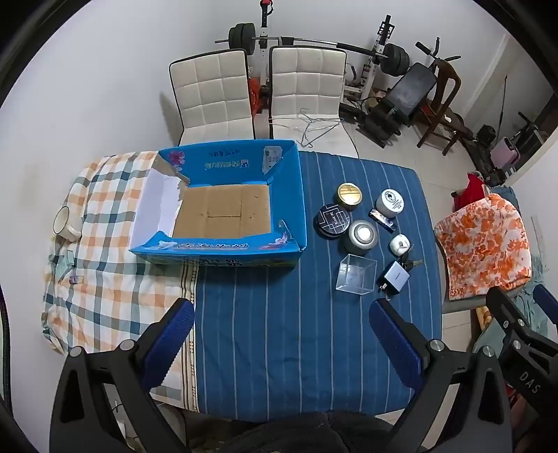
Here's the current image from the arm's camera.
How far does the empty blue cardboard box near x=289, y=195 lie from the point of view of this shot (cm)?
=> Approx. 42.3 cm
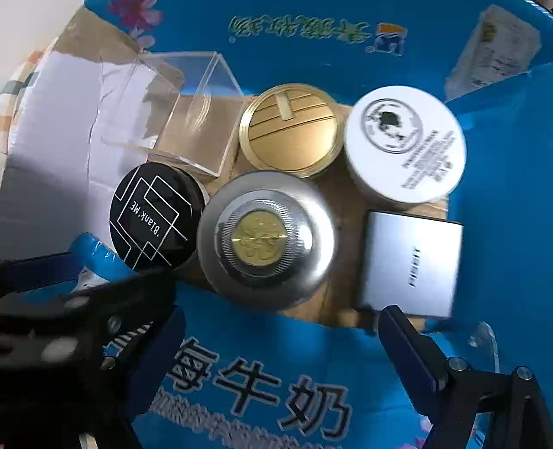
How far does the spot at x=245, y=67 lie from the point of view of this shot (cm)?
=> Approx. 16.3 cm
